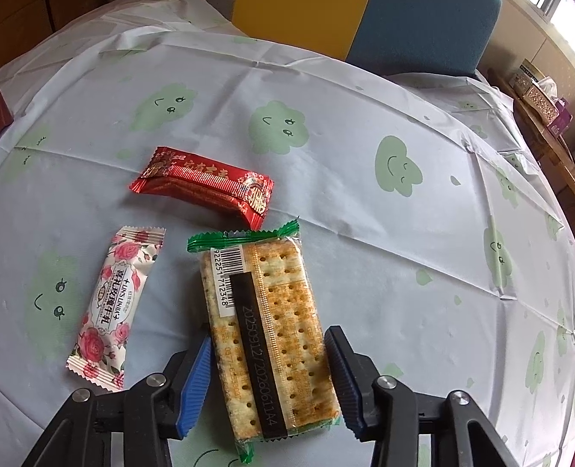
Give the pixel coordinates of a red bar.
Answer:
(204,184)

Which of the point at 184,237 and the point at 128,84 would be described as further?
the point at 128,84

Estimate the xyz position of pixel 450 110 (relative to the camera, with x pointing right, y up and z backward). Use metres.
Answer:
(0.384, 0.298, -0.485)

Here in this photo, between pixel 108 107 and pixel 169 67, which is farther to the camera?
pixel 169 67

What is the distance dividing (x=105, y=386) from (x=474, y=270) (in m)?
0.245

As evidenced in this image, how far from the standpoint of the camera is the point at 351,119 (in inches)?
8.18

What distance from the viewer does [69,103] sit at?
0.162 m

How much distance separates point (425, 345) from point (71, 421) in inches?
6.81

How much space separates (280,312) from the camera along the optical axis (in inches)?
4.24

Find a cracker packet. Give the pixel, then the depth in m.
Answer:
[266,330], 0.103 m

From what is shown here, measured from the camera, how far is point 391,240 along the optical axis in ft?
0.522

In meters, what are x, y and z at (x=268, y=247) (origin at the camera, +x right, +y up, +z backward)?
(-0.009, -0.007, -0.119)

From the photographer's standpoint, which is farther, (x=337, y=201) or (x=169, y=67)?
(x=169, y=67)

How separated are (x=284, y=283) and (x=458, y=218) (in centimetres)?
16.5

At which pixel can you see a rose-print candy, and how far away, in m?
[117, 308], 0.094 m

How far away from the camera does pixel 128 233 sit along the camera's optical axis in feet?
0.400

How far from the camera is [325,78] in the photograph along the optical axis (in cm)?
23.3

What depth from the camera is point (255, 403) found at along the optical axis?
0.288 feet

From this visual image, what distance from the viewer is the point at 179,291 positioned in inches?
4.66

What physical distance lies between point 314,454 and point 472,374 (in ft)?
0.396
